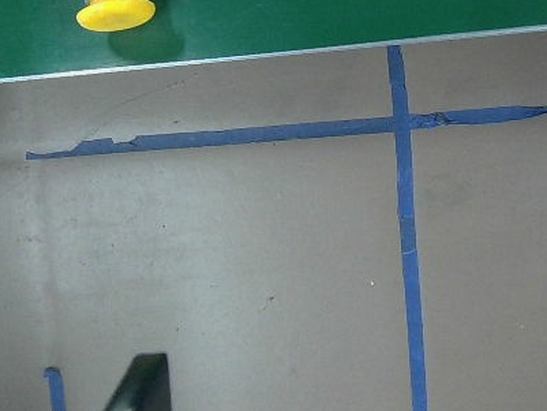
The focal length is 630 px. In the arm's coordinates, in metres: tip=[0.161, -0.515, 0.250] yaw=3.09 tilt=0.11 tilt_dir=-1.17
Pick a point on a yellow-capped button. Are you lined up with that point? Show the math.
Yellow-capped button: pixel (112, 11)
Spot straight below the gripper: (351, 221)
Gap right in the image ≈ -0.115 m
Gap up in the image ≈ 0.121 m
Image right, in the arm's axes = (cos(yaw), sin(yaw)) = (cos(3.09), sin(3.09)) = (-0.999, 0.052)
Image up, in the arm's axes = (-sin(yaw), cos(yaw)) = (-0.052, -0.999)
Move = gap right × image right + gap up × image up = -0.115 × (-0.999, 0.052) + 0.121 × (-0.052, -0.999) = (0.109, -0.127) m
New position = tip + move = (0.161, -0.515) + (0.109, -0.127) = (0.270, -0.642) m
Distance to move = √(0.109² + (-0.127)²) = 0.167 m
Lined up (within 0.02 m)? 0.167 ≥ 0.02, so no
